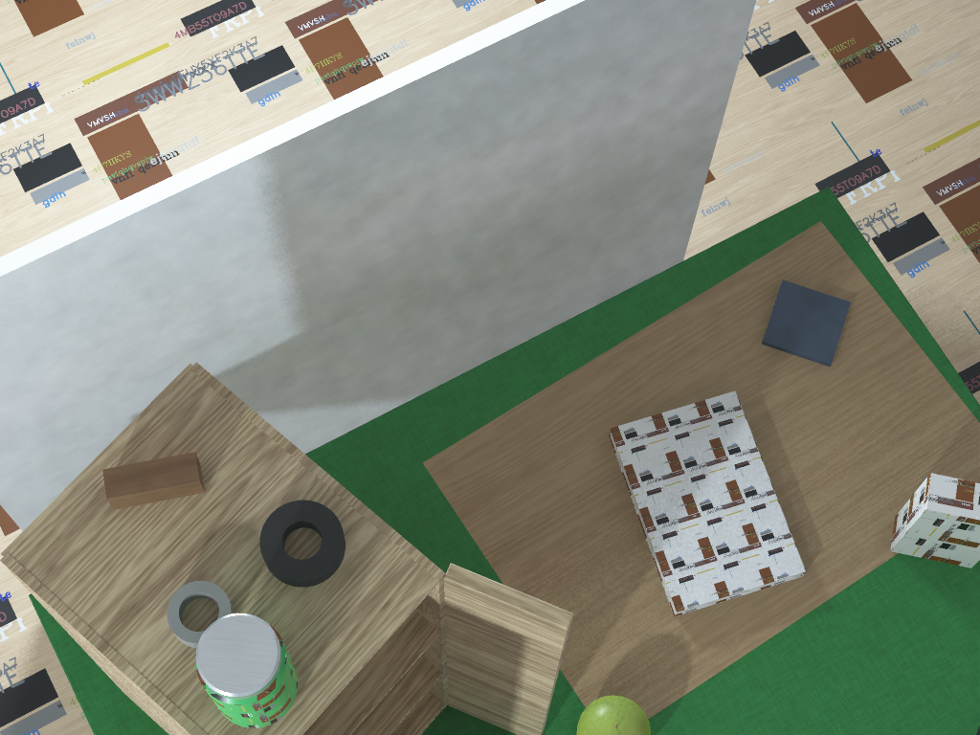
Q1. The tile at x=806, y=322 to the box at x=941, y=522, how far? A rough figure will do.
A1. 0.3 metres

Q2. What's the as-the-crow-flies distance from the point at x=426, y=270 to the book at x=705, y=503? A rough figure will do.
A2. 0.6 metres

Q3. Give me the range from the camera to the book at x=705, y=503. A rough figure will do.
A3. 2.0 metres

